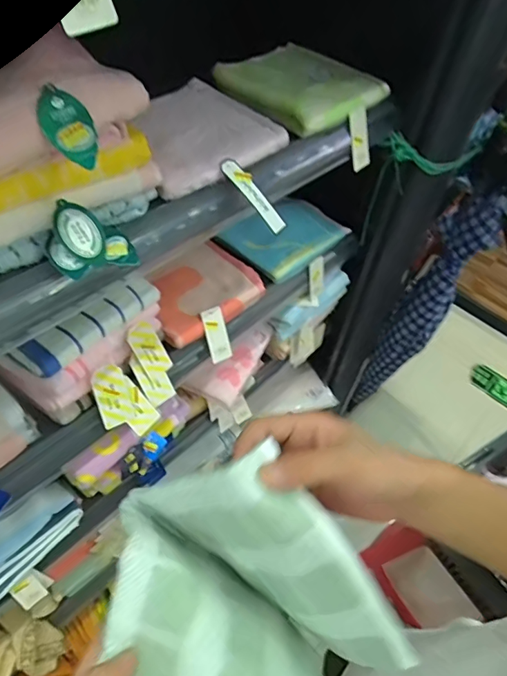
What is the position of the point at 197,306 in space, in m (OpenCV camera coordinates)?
(-0.085, -0.048, 0.704)

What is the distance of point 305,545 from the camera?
0.977 feet

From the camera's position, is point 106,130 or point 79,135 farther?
point 106,130

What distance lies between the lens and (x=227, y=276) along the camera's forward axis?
2.463ft

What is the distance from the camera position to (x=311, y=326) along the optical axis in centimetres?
97.0

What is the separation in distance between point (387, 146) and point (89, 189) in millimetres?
480

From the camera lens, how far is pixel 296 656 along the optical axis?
34.4 cm

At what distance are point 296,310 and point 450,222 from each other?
1.182 feet

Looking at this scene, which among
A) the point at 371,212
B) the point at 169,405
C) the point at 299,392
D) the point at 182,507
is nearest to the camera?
the point at 182,507

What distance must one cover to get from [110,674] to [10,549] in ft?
1.486

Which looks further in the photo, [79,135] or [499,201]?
[499,201]

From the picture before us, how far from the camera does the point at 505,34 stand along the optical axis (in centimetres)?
61.0

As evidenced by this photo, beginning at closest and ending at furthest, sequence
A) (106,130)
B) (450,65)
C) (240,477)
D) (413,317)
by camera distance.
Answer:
(240,477)
(106,130)
(450,65)
(413,317)

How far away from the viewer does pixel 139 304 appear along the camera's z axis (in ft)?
1.953

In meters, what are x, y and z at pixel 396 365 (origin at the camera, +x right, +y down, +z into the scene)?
(0.370, 0.072, 1.198)

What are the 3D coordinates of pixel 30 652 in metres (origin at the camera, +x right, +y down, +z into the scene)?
(-0.414, 0.584, 0.864)

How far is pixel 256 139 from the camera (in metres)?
0.525

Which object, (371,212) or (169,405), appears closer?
(169,405)

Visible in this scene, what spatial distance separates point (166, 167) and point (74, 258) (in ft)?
0.461

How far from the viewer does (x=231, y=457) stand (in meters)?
0.299

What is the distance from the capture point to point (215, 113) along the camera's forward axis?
564mm

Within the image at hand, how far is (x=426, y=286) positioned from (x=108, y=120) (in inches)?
31.51

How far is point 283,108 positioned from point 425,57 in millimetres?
202
